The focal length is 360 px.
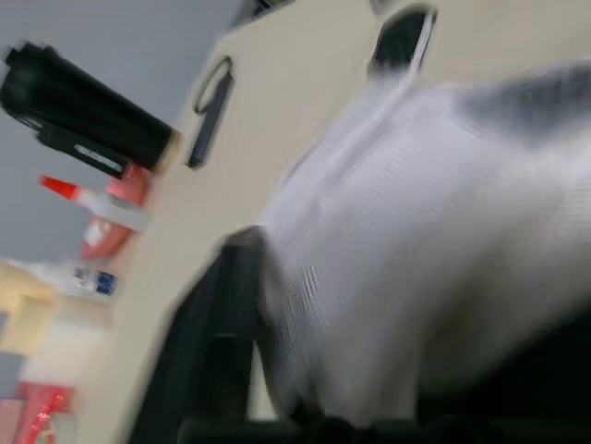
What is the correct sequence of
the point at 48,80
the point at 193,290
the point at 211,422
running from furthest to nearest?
the point at 48,80, the point at 193,290, the point at 211,422

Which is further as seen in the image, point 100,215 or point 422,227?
point 100,215

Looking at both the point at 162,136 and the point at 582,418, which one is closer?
the point at 582,418

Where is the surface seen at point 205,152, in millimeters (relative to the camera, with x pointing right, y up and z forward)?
(-104, 81, 416)

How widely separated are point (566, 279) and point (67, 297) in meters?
0.45

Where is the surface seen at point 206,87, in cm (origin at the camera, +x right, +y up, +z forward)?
(-12.7, 19.1, 51.1)

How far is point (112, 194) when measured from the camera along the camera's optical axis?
0.42 metres

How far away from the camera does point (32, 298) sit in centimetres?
39.1

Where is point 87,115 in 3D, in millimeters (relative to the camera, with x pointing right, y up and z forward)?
(-235, 120, 402)

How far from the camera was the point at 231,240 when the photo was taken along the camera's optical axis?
0.278ft

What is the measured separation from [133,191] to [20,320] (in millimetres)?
187

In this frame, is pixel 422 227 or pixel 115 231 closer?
pixel 422 227

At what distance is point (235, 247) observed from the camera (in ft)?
0.27

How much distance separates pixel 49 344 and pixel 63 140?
22.2 centimetres

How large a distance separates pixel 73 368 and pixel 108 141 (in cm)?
25.8

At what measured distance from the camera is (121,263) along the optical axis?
47.0 cm

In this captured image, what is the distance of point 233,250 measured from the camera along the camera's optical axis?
0.265 feet

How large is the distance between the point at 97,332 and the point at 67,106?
24.7 cm

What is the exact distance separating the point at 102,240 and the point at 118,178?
80 millimetres

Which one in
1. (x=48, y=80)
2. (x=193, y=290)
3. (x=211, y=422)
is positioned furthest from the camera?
(x=48, y=80)

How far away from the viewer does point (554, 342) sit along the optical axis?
0.240ft

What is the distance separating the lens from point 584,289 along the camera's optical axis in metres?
0.07

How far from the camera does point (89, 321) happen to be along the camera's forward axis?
38.4 centimetres
